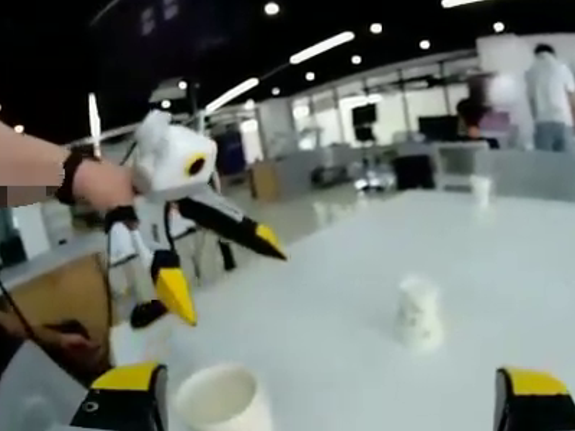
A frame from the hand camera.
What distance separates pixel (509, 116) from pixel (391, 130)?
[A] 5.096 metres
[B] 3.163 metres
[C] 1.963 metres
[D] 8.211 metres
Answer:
[B]
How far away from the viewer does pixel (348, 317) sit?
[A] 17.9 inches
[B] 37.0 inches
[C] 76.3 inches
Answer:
[A]
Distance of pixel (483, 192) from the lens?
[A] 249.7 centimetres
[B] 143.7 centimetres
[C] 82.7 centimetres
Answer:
[C]
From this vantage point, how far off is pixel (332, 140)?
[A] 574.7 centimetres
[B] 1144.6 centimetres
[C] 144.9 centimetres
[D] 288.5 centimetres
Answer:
[A]
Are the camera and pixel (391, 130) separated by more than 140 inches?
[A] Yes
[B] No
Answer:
[A]
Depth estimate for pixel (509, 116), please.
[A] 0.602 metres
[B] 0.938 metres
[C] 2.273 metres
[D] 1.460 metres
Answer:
[C]
